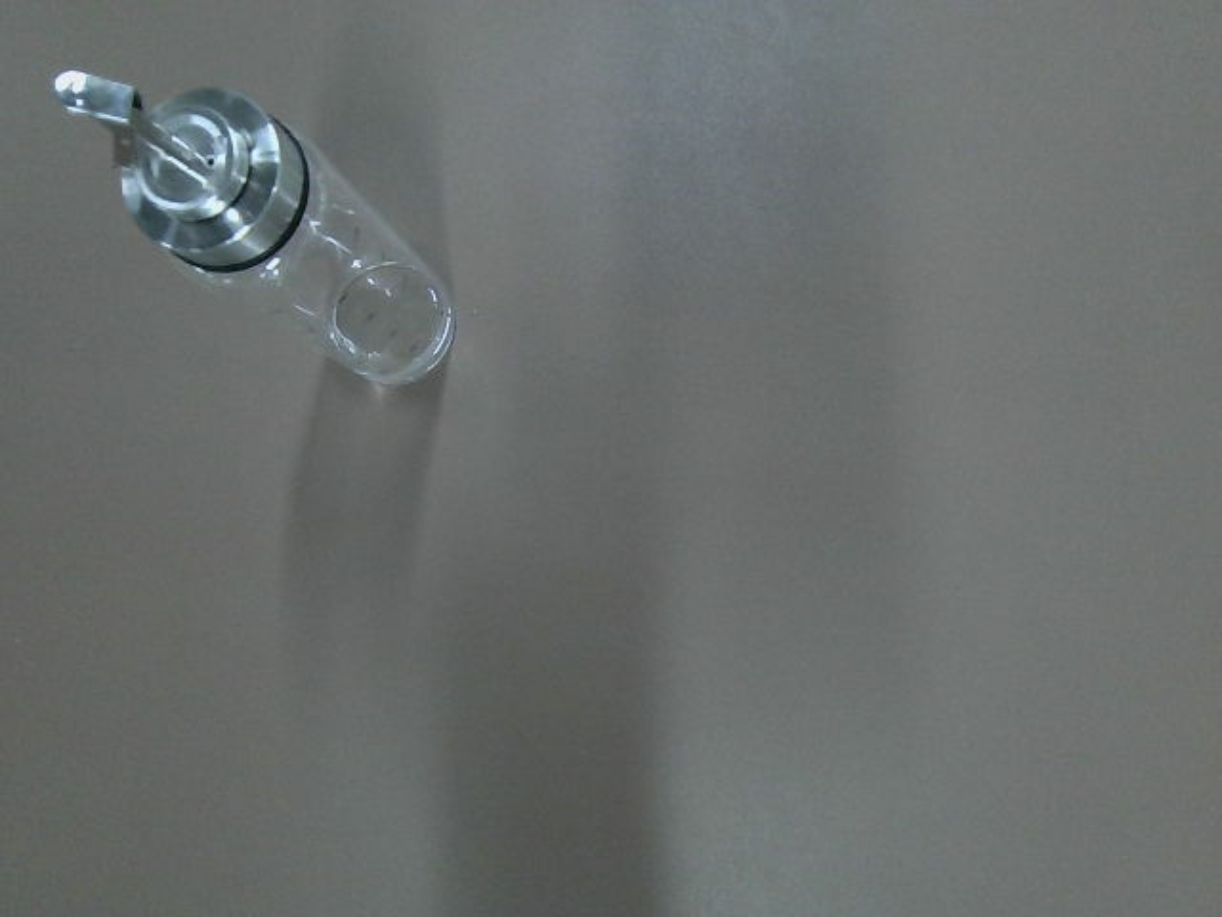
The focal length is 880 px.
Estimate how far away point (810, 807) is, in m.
0.38
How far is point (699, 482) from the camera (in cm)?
40.2
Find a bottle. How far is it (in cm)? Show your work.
Location: (226, 190)
Opposite edges: (204, 282), (305, 140)
Apparent size = √((305 − 204)² + (282 − 140)²) = 174 px
Real size ≈ 5.5 cm
Depth = focal length × real size / apparent size = 880 × 5.5 / 174 = 27.8 cm
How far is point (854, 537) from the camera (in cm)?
39.4
